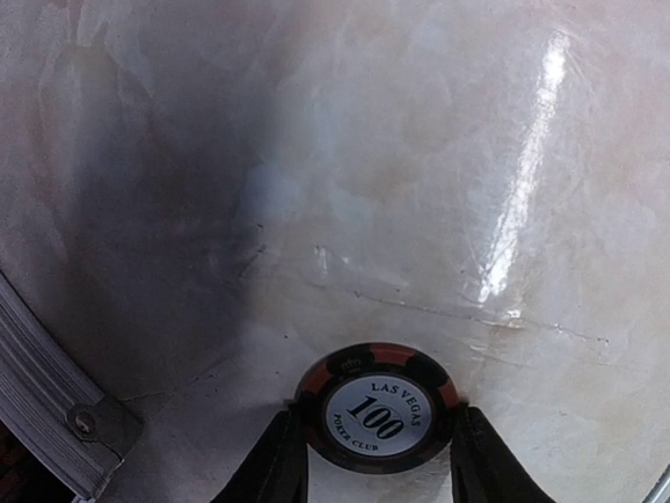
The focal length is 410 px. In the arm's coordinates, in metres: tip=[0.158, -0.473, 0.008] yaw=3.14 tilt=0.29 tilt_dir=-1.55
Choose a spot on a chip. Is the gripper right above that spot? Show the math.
Chip: pixel (377, 401)
Spot straight below the gripper: (377, 428)
Gap right in the image ≈ 0.000 m
Gap up in the image ≈ 0.009 m
Image right, in the arm's axes = (cos(yaw), sin(yaw)) = (cos(3.14), sin(3.14)) = (-1.000, 0.002)
Image up, in the arm's axes = (-sin(yaw), cos(yaw)) = (-0.002, -1.000)
Move = gap right × image right + gap up × image up = 0.000 × (-1.000, 0.002) + 0.009 × (-0.002, -1.000) = (0.000, -0.009) m
Target = tip + move = (0.158, -0.473) + (0.000, -0.009) = (0.158, -0.482) m
Length of the move = √(0.000² + (-0.009)²) = 0.009 m
Lined up (within 0.02 m)? 0.009 < 0.02, so yes
